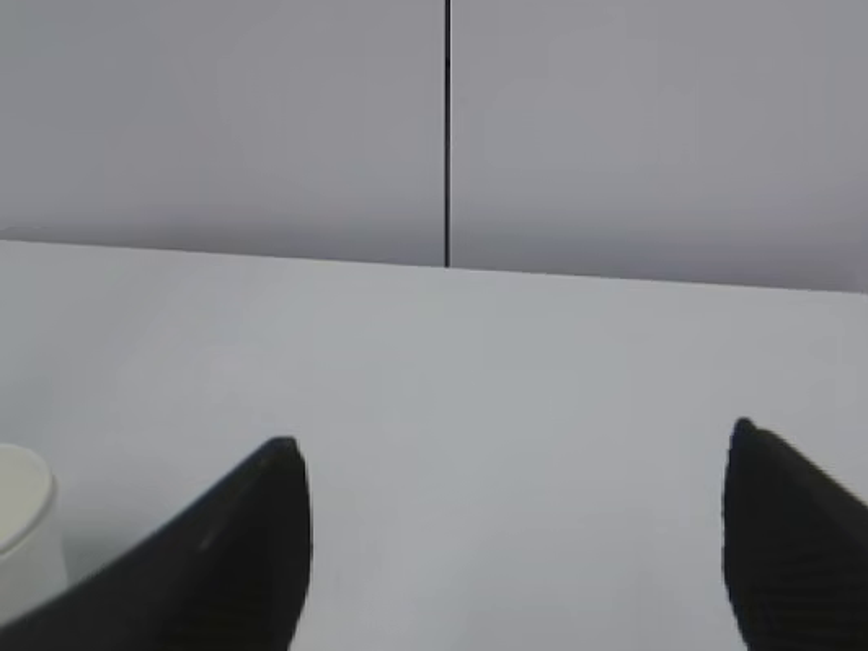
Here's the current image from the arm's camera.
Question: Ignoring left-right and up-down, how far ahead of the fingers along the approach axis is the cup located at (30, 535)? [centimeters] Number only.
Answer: 14.5

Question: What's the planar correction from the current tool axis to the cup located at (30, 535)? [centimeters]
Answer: left by 18.0, then down by 12.7

